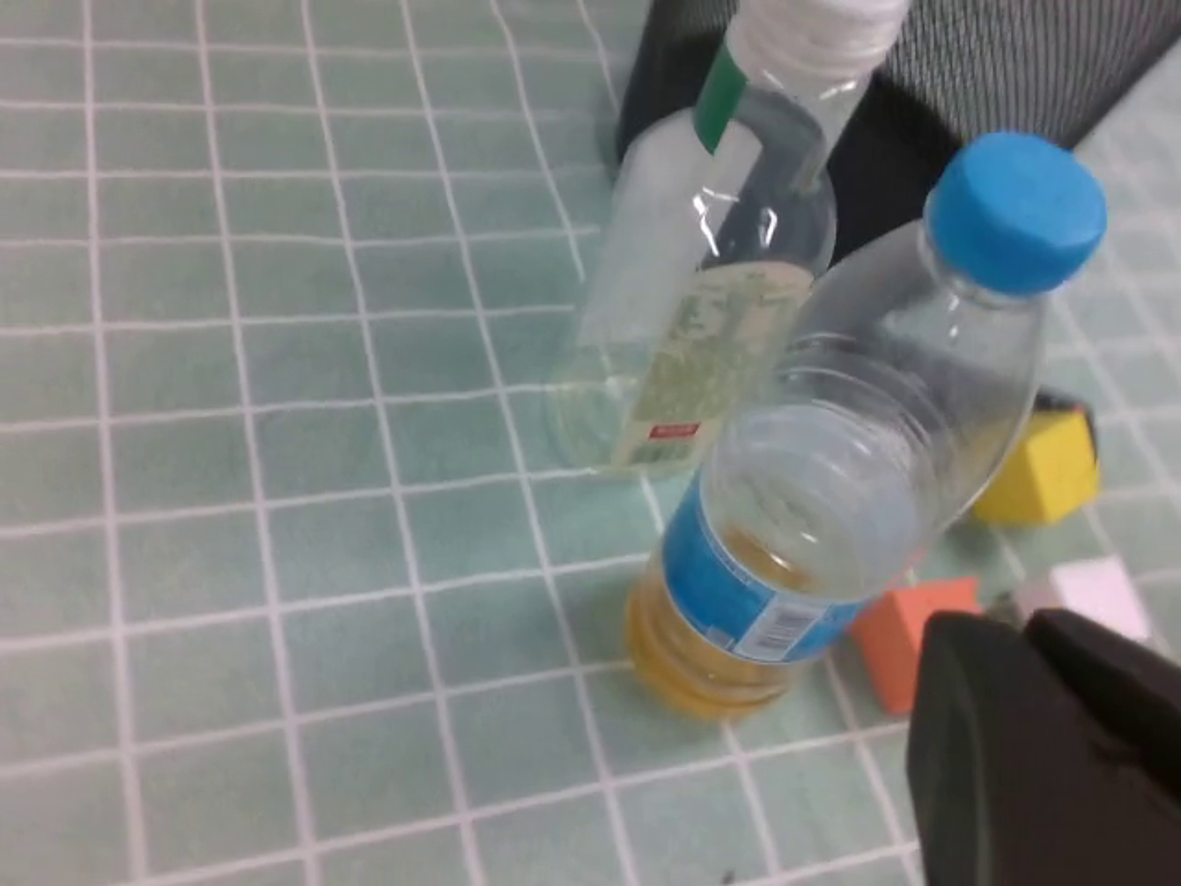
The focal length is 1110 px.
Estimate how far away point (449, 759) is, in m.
0.36
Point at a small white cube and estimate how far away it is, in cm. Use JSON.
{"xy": [1098, 595], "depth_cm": 41.9}
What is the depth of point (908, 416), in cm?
24.9
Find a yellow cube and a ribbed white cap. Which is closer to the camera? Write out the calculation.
Yellow cube: at (1043, 471), depth ~ 42.9 cm
Ribbed white cap: at (818, 34), depth ~ 26.0 cm
Compare the depths: 26.0 < 42.9
Closer to the camera: ribbed white cap
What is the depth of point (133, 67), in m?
0.49
